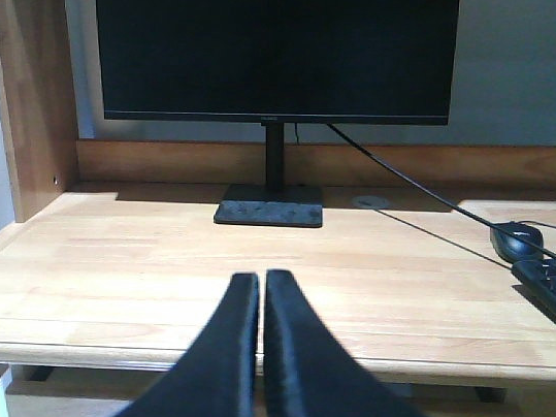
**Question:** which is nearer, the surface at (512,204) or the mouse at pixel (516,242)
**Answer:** The mouse at pixel (516,242)

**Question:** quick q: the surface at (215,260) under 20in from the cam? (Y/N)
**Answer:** N

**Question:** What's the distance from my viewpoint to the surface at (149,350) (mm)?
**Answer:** 499mm

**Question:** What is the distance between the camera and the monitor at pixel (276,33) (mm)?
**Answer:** 719mm

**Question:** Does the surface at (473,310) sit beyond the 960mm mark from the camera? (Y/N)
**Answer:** N

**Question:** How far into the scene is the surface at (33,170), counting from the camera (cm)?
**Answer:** 78cm

